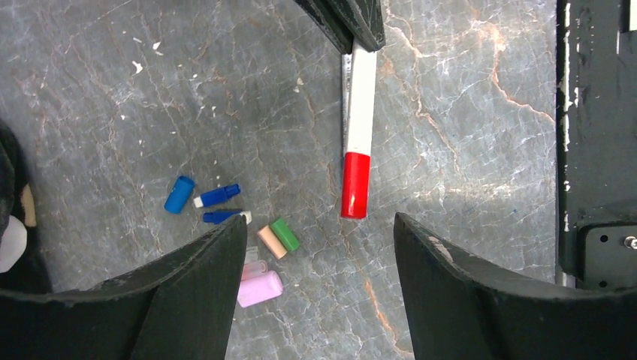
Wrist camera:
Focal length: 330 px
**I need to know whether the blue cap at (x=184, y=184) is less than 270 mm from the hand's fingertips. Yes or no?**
Yes

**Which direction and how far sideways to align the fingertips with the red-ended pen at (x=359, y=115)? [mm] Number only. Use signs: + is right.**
19

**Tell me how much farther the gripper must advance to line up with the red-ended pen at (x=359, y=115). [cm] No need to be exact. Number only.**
4

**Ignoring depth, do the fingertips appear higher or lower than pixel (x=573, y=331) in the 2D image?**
Higher

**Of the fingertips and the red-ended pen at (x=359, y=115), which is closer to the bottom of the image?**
The fingertips

